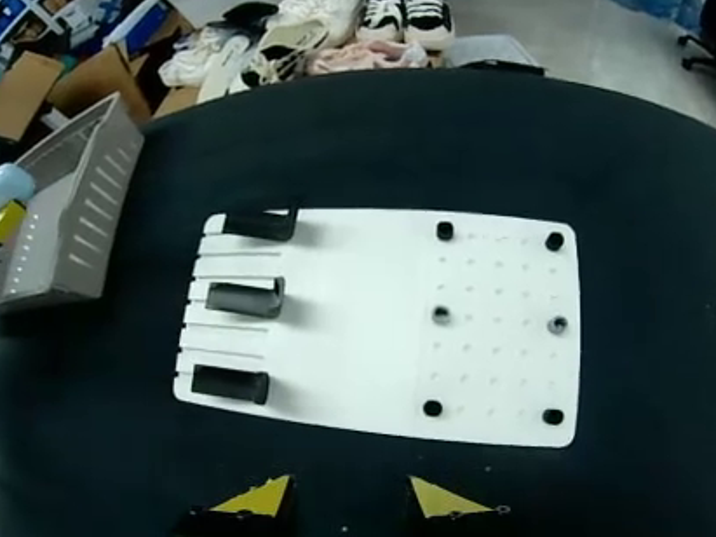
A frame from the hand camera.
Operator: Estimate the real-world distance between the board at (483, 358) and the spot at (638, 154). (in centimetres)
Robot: 25.8cm
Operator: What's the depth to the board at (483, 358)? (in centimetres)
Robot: 22.1cm
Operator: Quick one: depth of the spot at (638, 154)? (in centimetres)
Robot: 26.3cm
